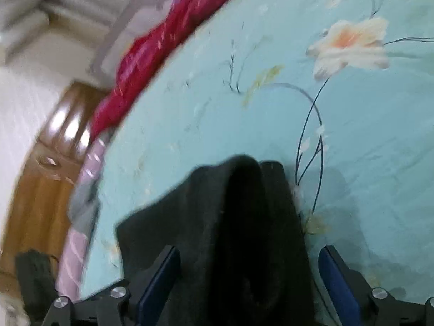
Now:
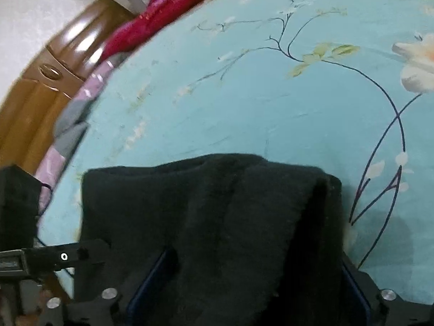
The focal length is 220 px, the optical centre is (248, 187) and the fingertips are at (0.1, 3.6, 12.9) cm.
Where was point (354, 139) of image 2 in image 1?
[288, 133]
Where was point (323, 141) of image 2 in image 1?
[271, 144]
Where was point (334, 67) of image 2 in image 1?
[268, 88]
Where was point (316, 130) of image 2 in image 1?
[265, 138]
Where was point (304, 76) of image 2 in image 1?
[251, 105]
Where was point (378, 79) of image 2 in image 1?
[298, 84]
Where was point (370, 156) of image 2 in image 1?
[300, 138]
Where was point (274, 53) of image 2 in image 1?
[228, 94]
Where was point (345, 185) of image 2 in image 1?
[287, 164]
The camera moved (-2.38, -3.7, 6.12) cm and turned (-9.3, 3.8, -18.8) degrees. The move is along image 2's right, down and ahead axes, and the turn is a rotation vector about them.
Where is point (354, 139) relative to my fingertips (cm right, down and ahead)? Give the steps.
Match in image 1: (288, 133)
Lens distortion: too large to triangulate
Depth ≈ 12.6 cm
Right of the camera ≈ 6.7 cm
Down from the camera ≈ -3.1 cm
From the fingertips = (right, down, depth) - fingertips = (6.7, -3.1, 12.6) - (0.1, 3.6, 12.9) = (6.6, -6.7, -0.3) cm
Between the fingers? no
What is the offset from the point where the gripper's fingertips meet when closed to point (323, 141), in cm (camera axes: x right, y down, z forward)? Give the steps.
Match in image 1: (271, 144)
Lens distortion: too large to triangulate
Depth ≈ 13.6 cm
Right of the camera ≈ 4.9 cm
Down from the camera ≈ -3.1 cm
From the fingertips = (right, down, depth) - fingertips = (4.9, -3.1, 13.6) - (0.1, 3.6, 12.9) = (4.8, -6.7, 0.7) cm
Between the fingers? no
